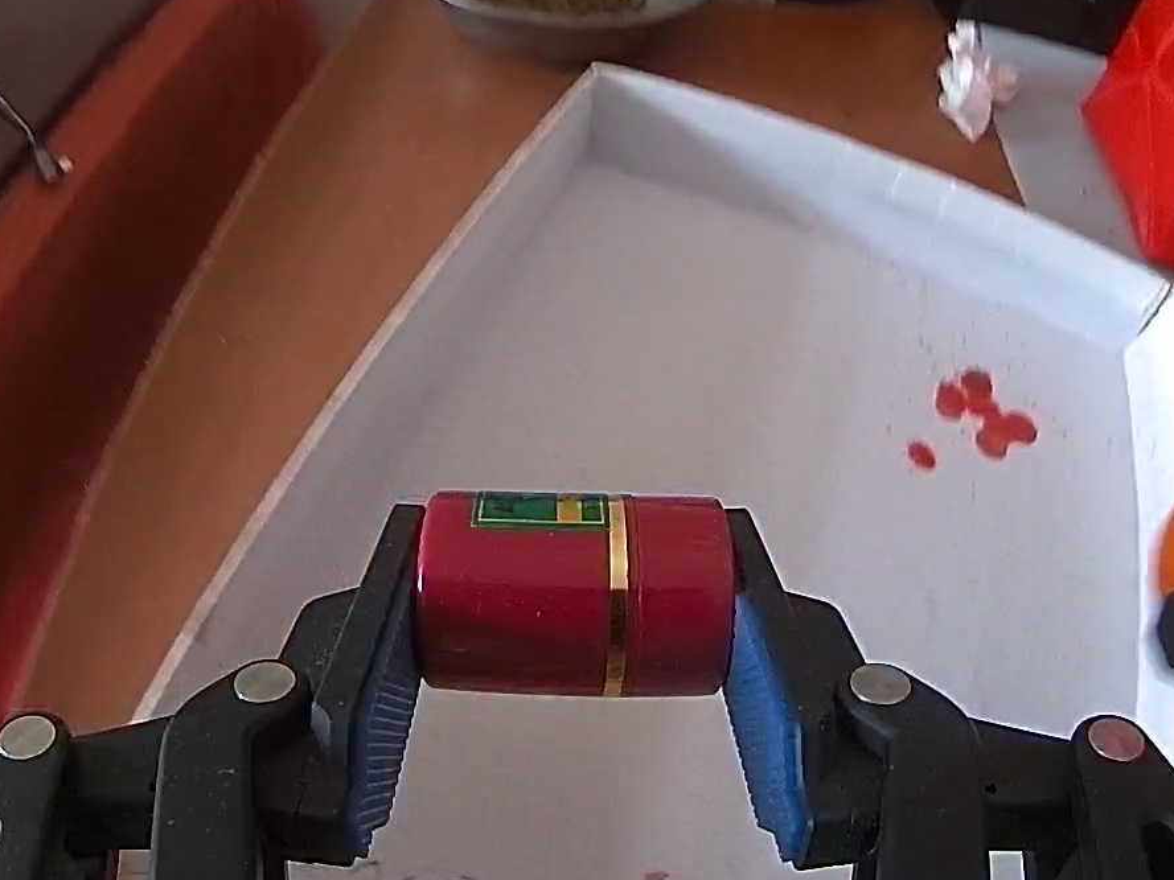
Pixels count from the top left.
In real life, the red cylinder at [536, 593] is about 3.9 centimeters long.
